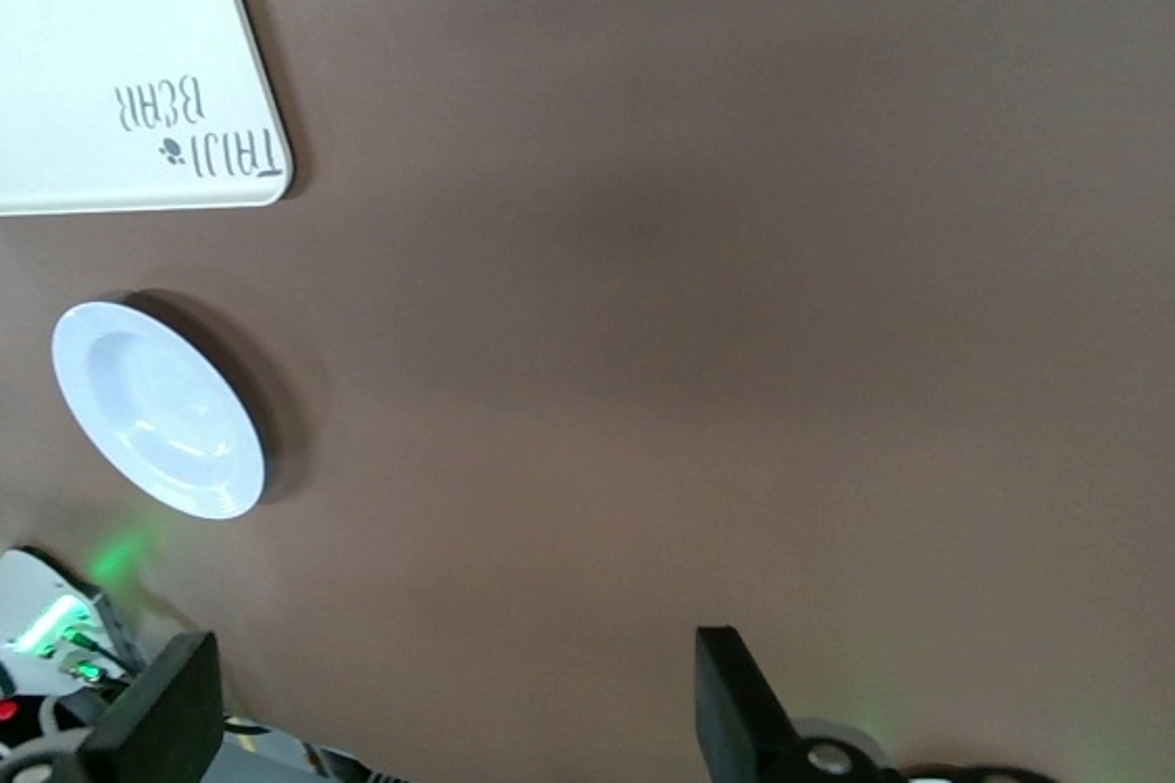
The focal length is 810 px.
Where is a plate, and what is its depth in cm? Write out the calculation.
Pixel: (161, 409)
Endpoints: (63, 315), (253, 505)
Apparent size = √((253 - 63)² + (505 - 315)²) = 269 px
Actual size ≈ 21.8 cm
Distance = focal length × actual size / apparent size = 810 × 21.8 / 269 = 65.6 cm
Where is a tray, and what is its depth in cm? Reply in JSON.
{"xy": [53, 32], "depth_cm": 53.7}
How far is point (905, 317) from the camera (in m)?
0.402
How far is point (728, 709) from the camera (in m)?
0.124
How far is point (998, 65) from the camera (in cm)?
33.1
